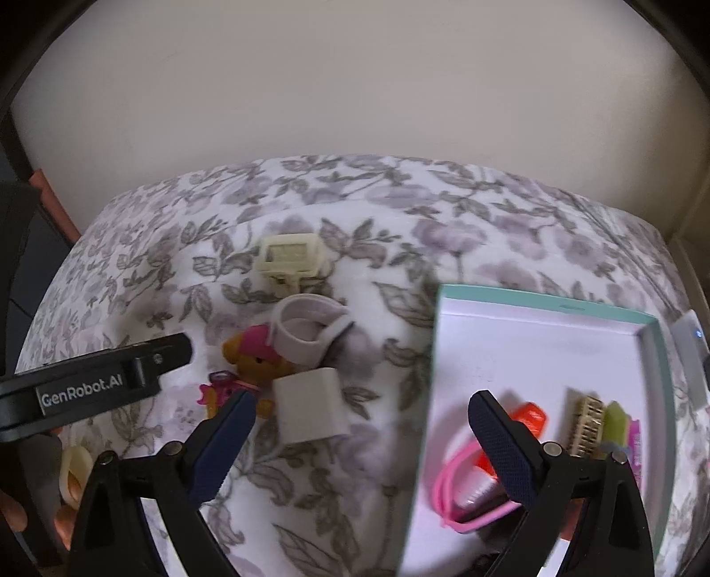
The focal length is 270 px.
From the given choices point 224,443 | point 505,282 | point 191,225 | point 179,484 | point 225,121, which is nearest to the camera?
point 179,484

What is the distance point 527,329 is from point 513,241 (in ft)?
0.32

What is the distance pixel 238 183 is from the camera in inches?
13.49

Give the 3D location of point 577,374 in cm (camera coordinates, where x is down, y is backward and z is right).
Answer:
(4.7, -15.7, 16.7)

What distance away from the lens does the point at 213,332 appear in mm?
213

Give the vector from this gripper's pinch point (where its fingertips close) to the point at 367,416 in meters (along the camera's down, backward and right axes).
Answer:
(0.031, -0.039, 0.004)

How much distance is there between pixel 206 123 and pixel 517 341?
21.53 inches

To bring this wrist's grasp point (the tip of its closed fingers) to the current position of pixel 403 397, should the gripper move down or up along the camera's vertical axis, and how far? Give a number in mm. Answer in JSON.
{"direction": "down", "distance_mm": 19}

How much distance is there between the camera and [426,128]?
0.30 meters

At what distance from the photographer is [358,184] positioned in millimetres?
297

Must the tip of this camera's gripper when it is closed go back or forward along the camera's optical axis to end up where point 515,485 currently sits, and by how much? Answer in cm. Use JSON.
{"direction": "back", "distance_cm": 6.6}

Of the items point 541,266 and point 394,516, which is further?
point 541,266

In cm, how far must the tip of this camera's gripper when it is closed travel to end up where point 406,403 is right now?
5.5

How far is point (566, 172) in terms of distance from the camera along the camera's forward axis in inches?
10.65

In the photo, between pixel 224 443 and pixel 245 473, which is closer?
pixel 224 443

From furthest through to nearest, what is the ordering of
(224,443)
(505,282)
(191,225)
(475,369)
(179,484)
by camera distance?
(191,225) → (505,282) → (475,369) → (224,443) → (179,484)

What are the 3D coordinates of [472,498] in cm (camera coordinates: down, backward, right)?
(10.4, -11.8, 6.3)

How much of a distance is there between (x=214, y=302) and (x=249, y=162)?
0.938ft

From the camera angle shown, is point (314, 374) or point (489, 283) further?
point (489, 283)

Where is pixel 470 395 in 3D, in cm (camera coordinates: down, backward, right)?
(5.5, -16.5, 7.3)

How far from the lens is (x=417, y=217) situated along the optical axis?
25.5 centimetres

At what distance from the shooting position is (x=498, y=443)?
8.0 centimetres

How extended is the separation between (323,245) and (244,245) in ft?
0.28

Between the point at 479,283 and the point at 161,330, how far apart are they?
300mm

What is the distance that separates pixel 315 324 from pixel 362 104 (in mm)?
304

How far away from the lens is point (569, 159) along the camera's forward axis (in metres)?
0.25

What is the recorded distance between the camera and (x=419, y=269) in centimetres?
22.3
